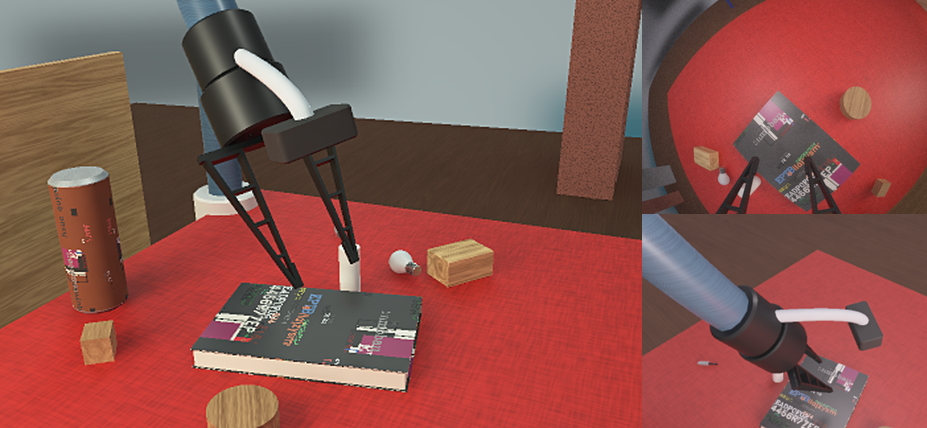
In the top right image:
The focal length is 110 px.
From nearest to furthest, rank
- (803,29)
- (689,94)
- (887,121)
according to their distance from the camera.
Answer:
(887,121), (803,29), (689,94)

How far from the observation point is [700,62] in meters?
0.256

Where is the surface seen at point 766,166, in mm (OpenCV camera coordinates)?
(-28, 93, 158)

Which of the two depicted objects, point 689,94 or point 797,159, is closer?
point 797,159

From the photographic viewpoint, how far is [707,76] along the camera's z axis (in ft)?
0.774

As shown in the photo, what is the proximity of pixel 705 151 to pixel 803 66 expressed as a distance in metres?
0.249

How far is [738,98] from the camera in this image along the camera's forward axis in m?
0.206

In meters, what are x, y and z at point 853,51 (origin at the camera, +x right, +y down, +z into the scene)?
(0.135, -0.110, 0.179)

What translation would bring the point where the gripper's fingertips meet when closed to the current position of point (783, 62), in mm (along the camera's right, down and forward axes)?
(2, -135, 90)

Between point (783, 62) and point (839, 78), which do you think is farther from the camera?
point (783, 62)

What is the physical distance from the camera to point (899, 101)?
145 millimetres

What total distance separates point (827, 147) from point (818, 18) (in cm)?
27.2

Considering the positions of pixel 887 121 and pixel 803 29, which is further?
pixel 803 29

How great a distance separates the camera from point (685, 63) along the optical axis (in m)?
1.637

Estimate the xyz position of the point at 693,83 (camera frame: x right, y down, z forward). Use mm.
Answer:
(-261, -68, 247)

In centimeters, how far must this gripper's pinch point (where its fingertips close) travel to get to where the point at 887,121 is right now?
19.7

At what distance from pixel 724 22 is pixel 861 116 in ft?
8.372

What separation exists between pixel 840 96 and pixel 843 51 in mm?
93

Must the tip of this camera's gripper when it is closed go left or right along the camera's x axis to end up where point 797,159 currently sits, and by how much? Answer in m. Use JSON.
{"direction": "right", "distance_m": 0.022}

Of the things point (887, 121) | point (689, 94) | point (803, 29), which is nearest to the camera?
point (887, 121)

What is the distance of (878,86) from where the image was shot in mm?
160

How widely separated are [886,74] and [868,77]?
54 millimetres

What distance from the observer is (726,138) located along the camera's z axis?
7.78 inches

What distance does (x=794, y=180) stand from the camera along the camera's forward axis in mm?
147

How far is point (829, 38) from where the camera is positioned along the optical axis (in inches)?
7.57

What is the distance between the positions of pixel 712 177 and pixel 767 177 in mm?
152
